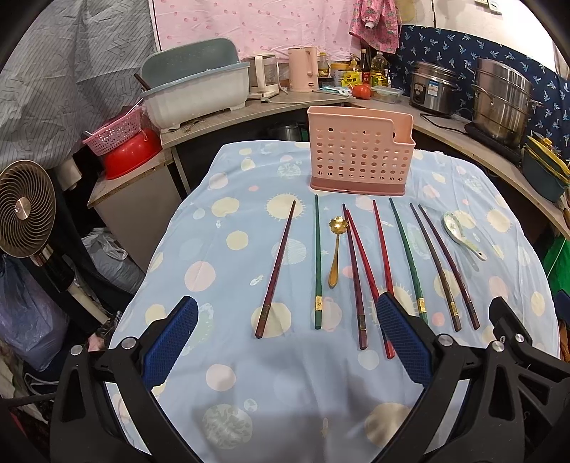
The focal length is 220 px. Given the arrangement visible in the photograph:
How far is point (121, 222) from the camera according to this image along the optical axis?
0.66m

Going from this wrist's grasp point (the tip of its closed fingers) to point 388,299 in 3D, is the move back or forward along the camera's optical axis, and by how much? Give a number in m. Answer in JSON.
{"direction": "back", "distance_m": 0.031}

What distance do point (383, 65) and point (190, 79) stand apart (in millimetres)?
1031

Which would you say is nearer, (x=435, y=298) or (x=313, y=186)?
(x=435, y=298)

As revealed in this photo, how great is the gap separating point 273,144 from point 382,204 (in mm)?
329

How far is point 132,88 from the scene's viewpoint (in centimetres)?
60.7

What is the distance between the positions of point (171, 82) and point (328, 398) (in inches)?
32.73

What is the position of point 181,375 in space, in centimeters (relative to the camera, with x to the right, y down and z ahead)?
(-11.3, 15.6, 17.9)

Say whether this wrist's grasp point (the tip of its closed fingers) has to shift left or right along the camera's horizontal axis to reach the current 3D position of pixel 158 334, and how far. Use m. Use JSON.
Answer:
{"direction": "left", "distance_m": 0.052}

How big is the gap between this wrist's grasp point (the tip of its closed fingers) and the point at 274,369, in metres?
0.12

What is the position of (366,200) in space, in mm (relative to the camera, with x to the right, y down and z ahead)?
(144, -55, 371)

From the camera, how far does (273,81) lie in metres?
0.84

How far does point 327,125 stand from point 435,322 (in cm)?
32.2

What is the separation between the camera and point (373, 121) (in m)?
0.29

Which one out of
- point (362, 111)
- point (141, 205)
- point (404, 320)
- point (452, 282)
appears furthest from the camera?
point (141, 205)

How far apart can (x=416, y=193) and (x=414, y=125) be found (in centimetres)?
45.9

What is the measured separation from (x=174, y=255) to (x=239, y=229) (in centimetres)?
11.3

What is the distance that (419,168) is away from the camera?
43.5cm

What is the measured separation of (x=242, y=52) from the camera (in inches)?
29.74

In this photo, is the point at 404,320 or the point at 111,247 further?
the point at 111,247

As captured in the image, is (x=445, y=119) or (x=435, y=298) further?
(x=445, y=119)

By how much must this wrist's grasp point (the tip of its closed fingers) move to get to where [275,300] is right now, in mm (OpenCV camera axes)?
(-11, 48, 123)

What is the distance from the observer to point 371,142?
0.32 metres

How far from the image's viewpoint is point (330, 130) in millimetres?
324

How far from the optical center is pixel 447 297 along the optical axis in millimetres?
219

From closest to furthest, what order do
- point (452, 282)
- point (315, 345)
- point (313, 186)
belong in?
point (315, 345) → point (452, 282) → point (313, 186)

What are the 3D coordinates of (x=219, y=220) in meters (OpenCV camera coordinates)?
(-0.112, -0.018, 0.361)
